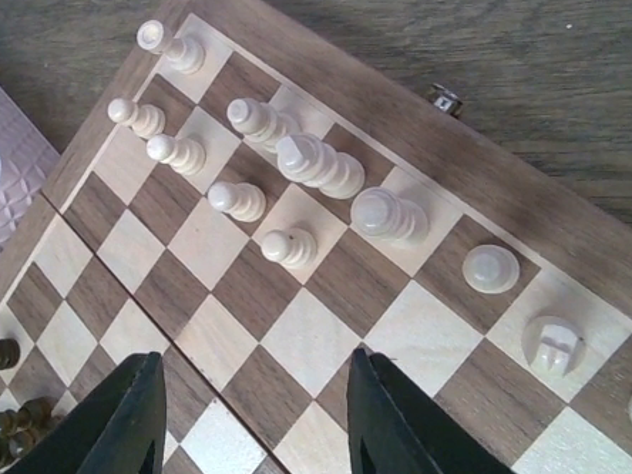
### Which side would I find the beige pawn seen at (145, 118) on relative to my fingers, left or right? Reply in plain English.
The beige pawn seen at (145, 118) lies to the gripper's left.

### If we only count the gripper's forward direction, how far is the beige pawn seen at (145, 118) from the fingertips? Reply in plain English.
Measured along the approach axis, the fingertips are short of the beige pawn seen at (145, 118) by 17.2 centimetres.

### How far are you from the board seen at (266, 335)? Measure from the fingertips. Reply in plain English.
The distance from the fingertips to the board seen at (266, 335) is 13.2 centimetres.

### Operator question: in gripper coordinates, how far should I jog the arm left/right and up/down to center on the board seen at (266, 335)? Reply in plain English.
In the tool frame, pointing the fingers straight at the board seen at (266, 335) calls for a shift of 0.5 centimetres right and 7.8 centimetres down.

